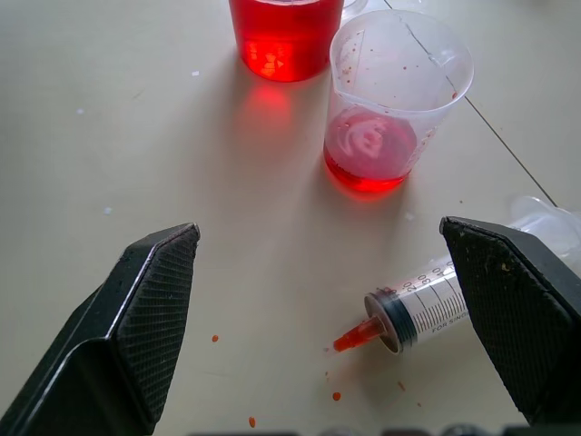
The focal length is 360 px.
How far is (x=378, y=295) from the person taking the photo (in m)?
0.20

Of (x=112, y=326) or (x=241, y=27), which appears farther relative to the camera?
(x=241, y=27)

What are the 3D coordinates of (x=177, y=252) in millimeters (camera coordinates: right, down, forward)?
(-26, 8, 86)

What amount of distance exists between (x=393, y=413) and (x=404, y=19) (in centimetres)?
22.9

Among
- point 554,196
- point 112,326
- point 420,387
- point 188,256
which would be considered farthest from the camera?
point 554,196

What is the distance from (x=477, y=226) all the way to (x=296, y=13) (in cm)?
21.7

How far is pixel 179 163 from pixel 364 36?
0.15 metres

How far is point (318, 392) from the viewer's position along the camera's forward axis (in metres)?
0.20

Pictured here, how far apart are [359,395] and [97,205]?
0.699 ft

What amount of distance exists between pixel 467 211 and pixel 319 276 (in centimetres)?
11.7

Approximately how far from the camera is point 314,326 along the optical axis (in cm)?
21.8

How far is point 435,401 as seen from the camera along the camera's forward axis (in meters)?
0.20

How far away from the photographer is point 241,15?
0.25 meters

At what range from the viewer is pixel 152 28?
332mm

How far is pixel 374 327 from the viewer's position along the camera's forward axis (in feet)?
0.67

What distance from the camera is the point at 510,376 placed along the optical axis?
0.07m

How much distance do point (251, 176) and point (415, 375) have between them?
0.550ft

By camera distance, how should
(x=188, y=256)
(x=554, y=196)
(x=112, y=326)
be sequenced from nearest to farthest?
(x=112, y=326)
(x=188, y=256)
(x=554, y=196)

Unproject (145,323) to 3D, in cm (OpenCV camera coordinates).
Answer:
(-2.6, 2.0, 6.6)

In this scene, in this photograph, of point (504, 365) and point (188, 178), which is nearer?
point (504, 365)

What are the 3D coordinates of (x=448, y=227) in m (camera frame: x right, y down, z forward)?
(0.045, 0.003, 0.098)

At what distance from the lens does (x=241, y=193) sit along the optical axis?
10.18 inches

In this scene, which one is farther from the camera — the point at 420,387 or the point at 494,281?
the point at 420,387
